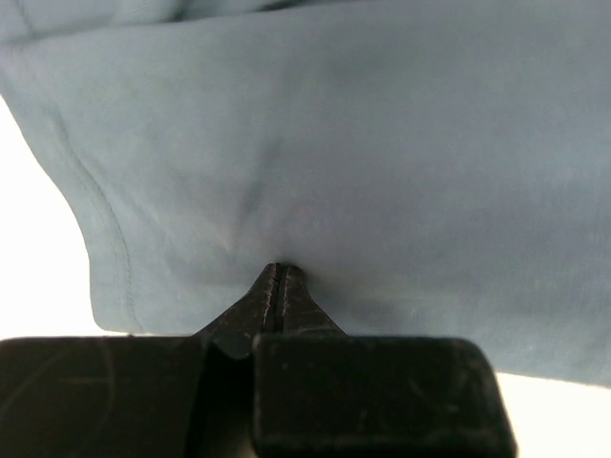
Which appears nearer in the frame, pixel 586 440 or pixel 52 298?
pixel 586 440

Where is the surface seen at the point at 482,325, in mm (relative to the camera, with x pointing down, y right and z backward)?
(31, 62, -124)

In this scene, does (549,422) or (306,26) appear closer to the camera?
(306,26)

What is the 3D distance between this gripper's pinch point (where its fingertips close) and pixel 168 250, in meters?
0.049

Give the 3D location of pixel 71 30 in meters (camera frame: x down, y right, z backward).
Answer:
(-0.070, -0.078, -0.128)

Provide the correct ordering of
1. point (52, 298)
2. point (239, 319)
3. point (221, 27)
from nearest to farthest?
point (239, 319)
point (221, 27)
point (52, 298)

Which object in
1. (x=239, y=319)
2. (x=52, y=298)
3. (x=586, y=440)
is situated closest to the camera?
(x=239, y=319)

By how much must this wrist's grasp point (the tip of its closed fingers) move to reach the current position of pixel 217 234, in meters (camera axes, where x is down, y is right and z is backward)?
(-0.016, -0.025, 0.008)

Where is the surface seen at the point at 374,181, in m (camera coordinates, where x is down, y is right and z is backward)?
(-0.016, 0.024, -0.117)

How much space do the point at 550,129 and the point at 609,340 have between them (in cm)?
6.8

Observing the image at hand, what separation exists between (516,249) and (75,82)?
0.160 meters

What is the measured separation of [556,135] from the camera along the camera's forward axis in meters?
0.097

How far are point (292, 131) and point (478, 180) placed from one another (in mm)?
58

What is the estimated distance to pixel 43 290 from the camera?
21.1cm

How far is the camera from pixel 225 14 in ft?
0.362

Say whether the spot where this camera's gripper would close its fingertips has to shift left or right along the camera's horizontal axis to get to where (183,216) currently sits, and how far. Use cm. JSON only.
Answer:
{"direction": "left", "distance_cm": 3.8}

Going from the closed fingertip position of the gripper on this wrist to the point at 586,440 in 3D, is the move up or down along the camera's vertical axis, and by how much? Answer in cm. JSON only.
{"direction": "down", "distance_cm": 5.8}

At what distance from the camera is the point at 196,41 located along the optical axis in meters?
0.116

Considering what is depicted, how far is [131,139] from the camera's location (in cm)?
13.7

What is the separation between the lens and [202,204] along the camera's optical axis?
138 mm

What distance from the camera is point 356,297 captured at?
133 mm

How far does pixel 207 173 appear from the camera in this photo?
0.133 metres

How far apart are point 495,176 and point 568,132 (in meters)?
0.020

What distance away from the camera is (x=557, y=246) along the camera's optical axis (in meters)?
0.108

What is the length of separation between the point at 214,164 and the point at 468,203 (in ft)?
0.275

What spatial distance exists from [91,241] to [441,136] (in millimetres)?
152

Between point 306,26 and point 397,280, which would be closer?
point 306,26
